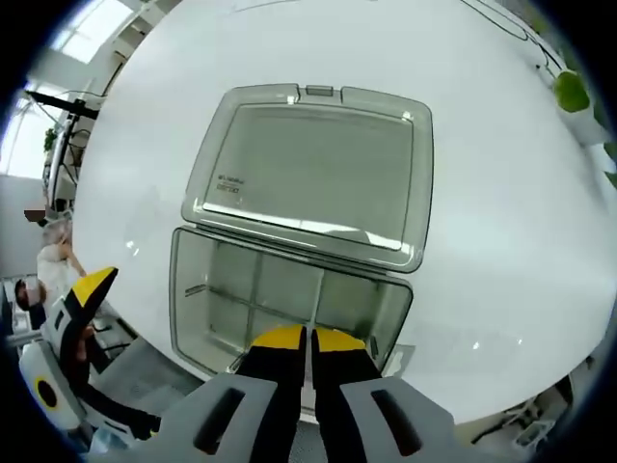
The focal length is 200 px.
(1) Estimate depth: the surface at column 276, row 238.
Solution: around 11.8 cm
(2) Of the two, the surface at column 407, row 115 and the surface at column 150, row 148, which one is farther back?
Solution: the surface at column 150, row 148
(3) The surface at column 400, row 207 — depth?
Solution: around 11.3 cm
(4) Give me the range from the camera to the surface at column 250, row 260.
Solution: around 15.9 cm
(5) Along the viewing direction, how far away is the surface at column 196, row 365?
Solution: around 12.5 cm
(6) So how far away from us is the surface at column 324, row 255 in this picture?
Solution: around 11.3 cm
